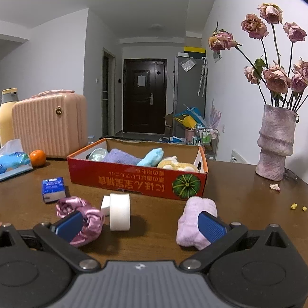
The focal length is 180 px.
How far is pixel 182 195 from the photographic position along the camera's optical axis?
0.366 meters

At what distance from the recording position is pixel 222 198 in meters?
0.390

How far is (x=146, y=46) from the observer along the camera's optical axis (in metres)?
4.191

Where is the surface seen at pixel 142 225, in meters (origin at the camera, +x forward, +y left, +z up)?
(0.286, 0.020, -0.123)

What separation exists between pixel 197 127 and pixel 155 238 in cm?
218.0

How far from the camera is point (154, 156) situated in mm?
450

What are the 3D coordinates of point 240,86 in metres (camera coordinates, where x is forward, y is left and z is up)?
(1.321, -0.757, 0.599)

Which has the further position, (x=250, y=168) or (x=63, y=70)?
(x=63, y=70)

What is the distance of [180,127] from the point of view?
9.959 feet

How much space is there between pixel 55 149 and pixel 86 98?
2524 mm

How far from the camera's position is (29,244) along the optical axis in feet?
0.218

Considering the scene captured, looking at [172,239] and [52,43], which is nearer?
[172,239]

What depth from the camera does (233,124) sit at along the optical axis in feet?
4.977

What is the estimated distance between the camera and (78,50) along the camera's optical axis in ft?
7.743

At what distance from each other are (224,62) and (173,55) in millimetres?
3019

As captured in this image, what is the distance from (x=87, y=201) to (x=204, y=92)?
9.746 feet

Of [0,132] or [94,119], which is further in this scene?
[94,119]

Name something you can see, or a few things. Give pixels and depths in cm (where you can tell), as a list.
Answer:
- pink scrunchie (86, 219)
- lilac towel (193, 224): 23.7 cm
- white foam roll (119, 214): 24.3 cm
